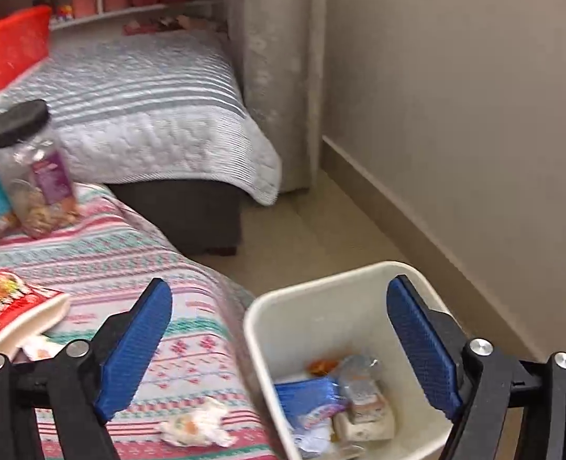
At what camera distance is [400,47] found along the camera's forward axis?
0.573 m

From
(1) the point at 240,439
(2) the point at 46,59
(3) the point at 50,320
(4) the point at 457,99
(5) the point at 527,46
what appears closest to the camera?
(1) the point at 240,439

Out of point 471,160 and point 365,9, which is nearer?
point 471,160

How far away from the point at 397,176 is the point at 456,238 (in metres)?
0.206

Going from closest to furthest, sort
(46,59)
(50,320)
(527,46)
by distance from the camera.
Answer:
(50,320)
(527,46)
(46,59)

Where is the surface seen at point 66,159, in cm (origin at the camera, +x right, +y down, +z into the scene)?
(-32.7, -9.8, 39.9)

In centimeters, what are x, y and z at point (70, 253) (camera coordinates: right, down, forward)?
(-26.2, 3.6, 33.8)

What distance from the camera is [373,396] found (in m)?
0.425

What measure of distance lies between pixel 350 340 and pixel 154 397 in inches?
12.43

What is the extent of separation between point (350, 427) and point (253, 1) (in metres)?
0.740

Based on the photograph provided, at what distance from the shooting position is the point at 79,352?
0.227 feet

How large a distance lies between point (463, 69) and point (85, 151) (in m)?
0.650

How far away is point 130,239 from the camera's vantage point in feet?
1.185

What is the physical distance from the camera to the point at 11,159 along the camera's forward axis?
0.274 m

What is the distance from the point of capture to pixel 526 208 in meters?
0.439

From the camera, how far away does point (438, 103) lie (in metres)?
0.547

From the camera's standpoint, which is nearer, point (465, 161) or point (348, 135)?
point (465, 161)

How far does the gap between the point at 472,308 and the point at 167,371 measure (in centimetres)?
59.9

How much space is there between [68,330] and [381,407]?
0.442 metres

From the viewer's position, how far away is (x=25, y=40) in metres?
0.524

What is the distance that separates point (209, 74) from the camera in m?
0.495

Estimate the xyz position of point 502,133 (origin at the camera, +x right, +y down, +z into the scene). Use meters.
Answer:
(0.379, -0.154, 0.441)

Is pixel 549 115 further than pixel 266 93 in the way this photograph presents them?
No
